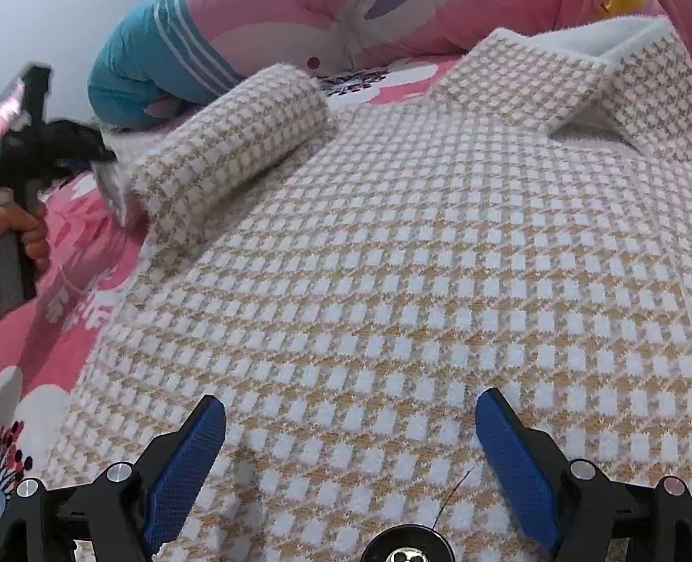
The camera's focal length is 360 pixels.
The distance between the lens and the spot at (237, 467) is 111 mm.
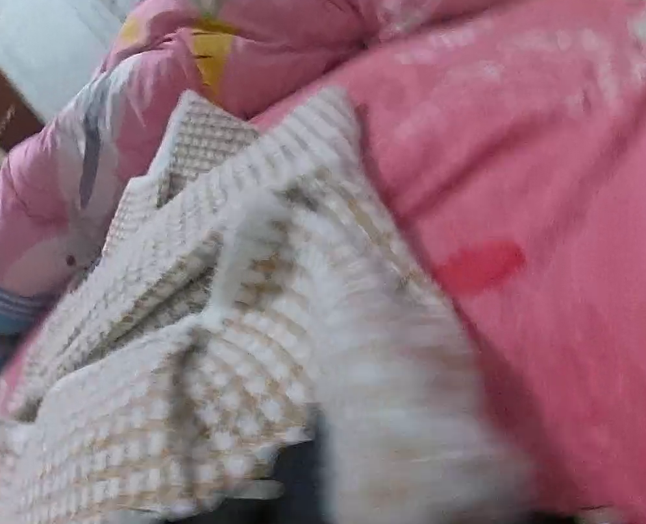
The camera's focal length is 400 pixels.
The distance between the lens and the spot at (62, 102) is 1988 mm.
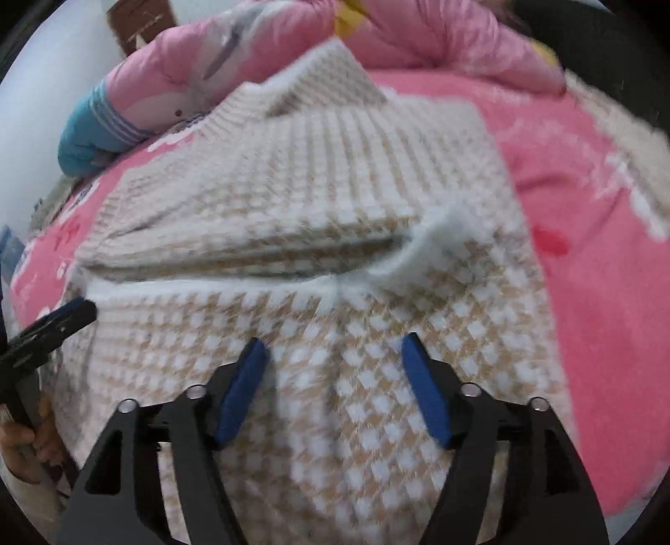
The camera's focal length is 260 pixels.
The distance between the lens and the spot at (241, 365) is 87 mm.
